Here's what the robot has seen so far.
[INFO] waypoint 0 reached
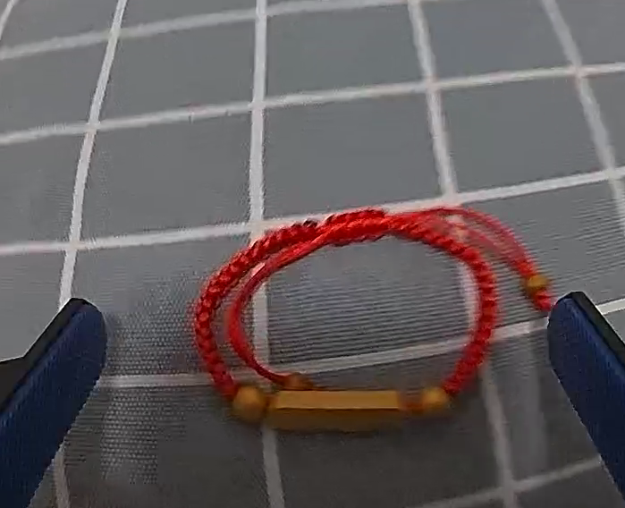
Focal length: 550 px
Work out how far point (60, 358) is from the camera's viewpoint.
3.8 in
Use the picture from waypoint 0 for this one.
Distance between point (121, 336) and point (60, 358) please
1.1 in
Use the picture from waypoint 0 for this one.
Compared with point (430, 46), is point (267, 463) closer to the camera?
yes
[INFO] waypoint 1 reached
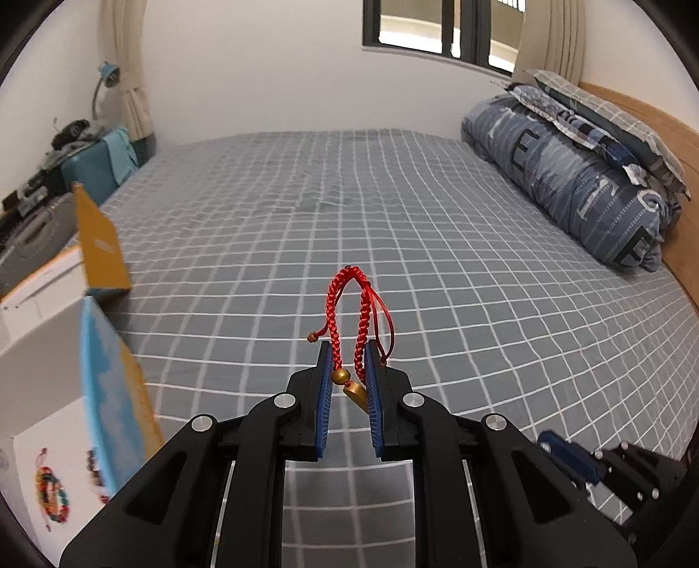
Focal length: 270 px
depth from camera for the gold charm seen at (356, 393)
4.4 in
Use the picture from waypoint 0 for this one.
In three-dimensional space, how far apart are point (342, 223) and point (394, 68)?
2.1 in
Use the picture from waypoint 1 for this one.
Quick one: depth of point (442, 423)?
2.6 in
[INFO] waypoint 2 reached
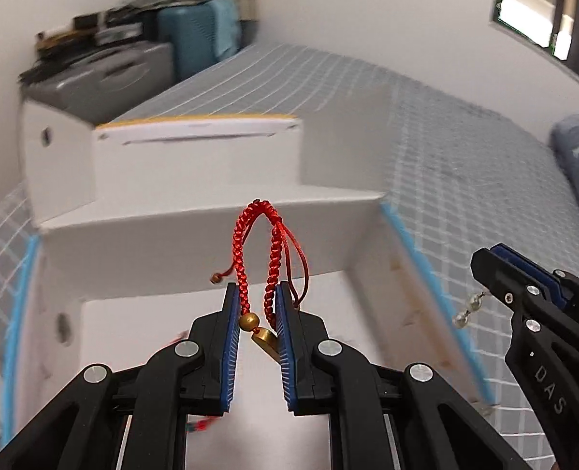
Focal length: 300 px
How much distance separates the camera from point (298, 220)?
11.0 in
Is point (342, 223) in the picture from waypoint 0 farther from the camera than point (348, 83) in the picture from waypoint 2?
no
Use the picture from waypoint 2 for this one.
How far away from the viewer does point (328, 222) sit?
11.6 in
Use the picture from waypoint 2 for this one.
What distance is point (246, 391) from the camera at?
9.9 in
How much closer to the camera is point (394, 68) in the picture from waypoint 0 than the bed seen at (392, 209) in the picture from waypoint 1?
16.7 in
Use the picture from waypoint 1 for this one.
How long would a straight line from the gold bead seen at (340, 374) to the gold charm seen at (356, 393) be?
0.4 in
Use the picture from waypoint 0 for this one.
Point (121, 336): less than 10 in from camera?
yes
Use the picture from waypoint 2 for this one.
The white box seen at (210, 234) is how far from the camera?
10.1 in
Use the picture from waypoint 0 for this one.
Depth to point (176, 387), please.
4.8 in
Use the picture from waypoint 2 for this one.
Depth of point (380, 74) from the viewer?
38.9 in
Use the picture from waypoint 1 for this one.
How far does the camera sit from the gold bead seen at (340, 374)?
4.4 in
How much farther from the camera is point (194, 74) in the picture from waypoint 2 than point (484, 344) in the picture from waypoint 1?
23.1 in
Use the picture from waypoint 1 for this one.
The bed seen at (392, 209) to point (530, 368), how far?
17.1 in
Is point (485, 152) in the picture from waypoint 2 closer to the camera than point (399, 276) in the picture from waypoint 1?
no
